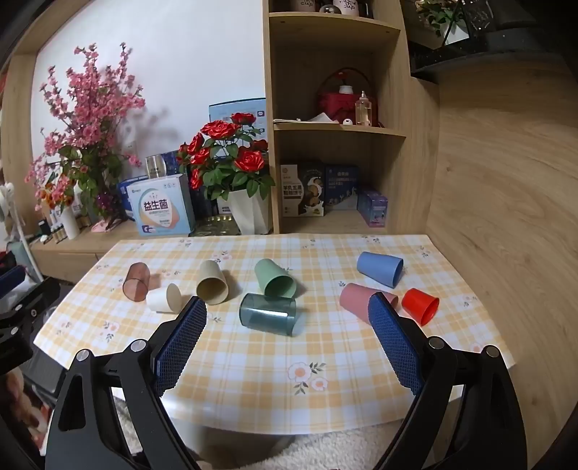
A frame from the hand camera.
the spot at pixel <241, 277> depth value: 55.8 cm.
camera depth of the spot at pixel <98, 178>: 88.0 cm.
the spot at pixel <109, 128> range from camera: 80.7 cm.
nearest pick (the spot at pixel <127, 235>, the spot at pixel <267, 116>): The spot at pixel <267, 116>.
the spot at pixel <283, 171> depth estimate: 85.1 cm.
